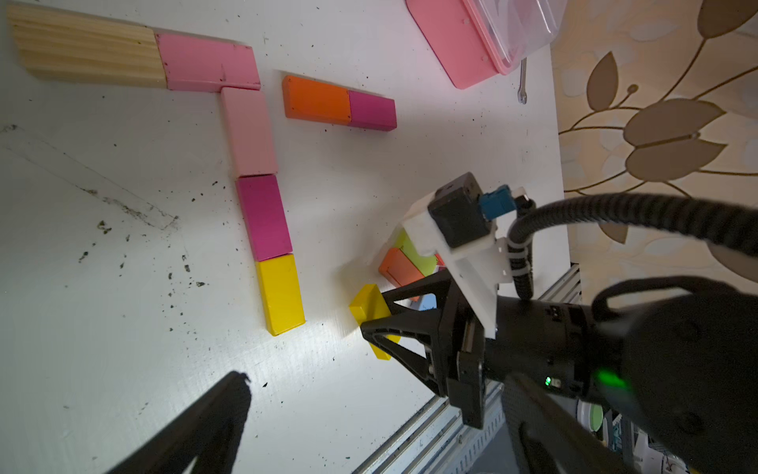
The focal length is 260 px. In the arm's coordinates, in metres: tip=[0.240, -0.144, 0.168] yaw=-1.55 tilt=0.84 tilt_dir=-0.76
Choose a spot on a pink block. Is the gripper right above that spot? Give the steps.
Pink block: pixel (205, 61)
Where the gripper would land: (259, 316)
Gap right in the picture ≈ -0.048 m
Gap up in the picture ≈ 0.172 m
Picture right, in the arm's axes = (cos(yaw), sin(yaw)) = (cos(-1.55), sin(-1.55)) = (0.021, -1.000)
Picture up, in the arm's axes = (-sin(yaw), cos(yaw)) = (1.000, 0.021)
Move = gap right × picture right + gap up × picture up = -0.048 × (0.021, -1.000) + 0.172 × (1.000, 0.021) = (0.171, 0.052) m
New position = tip + move = (0.240, -0.144) + (0.171, 0.052) = (0.411, -0.092) m
Distance to move = √(0.171² + 0.052²) = 0.179 m
Lined up (within 0.02 m)? 0.179 ≥ 0.02, so no
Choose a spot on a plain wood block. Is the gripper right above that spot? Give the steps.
Plain wood block: pixel (86, 48)
Where the gripper would land: (259, 316)
Gap right in the picture ≈ -0.104 m
Gap up in the picture ≈ 0.155 m
Picture right, in the arm's axes = (cos(yaw), sin(yaw)) = (cos(-1.55), sin(-1.55)) = (0.021, -1.000)
Picture up, in the arm's axes = (-sin(yaw), cos(yaw)) = (1.000, 0.021)
Move = gap right × picture right + gap up × picture up = -0.104 × (0.021, -1.000) + 0.155 × (1.000, 0.021) = (0.153, 0.107) m
New position = tip + move = (0.240, -0.144) + (0.153, 0.107) = (0.393, -0.037) m
Distance to move = √(0.153² + 0.107²) = 0.187 m
Lined up (within 0.02 m)? 0.187 ≥ 0.02, so no
